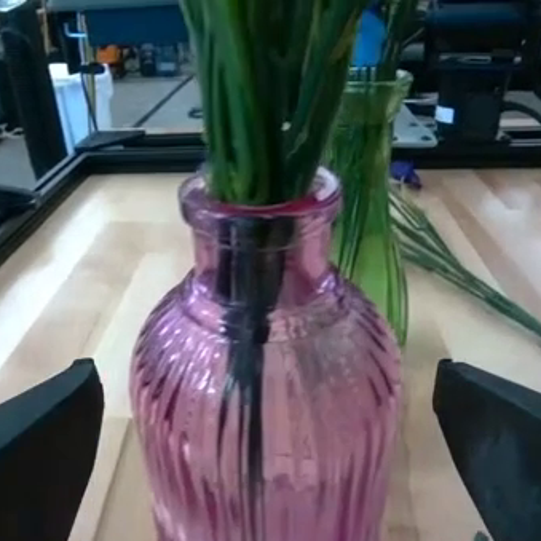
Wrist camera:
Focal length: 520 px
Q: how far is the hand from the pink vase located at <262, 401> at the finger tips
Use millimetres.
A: I'd put it at 14 millimetres.
